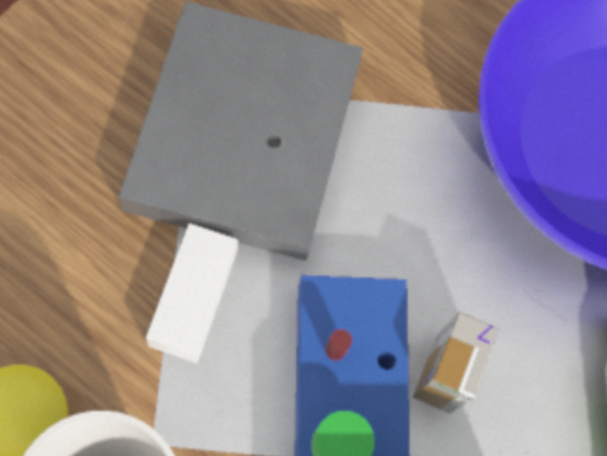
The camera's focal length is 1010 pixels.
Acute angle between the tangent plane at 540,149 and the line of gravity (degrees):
90
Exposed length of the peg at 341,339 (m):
0.029
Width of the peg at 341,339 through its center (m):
0.012
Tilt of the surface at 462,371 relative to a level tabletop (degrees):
0
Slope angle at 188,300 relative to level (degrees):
0
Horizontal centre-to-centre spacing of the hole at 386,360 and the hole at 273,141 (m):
0.155
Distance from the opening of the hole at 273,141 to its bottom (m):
0.006
